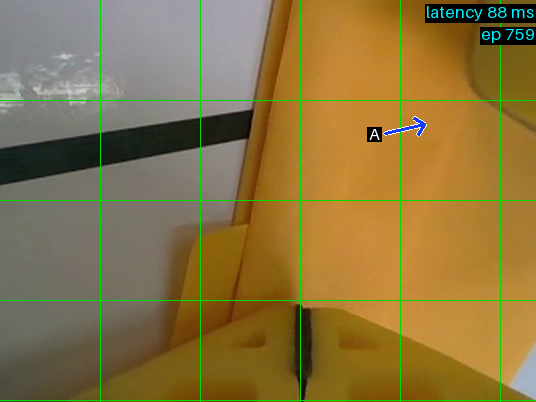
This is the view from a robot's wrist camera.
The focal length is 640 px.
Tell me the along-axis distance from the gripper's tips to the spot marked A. Along the tool axis, the spot marked A sits beyond the tool tip by 3.2cm.
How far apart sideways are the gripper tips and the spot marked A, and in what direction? The left/right gap between the gripper fingers and the spot marked A measures 2.2cm right.
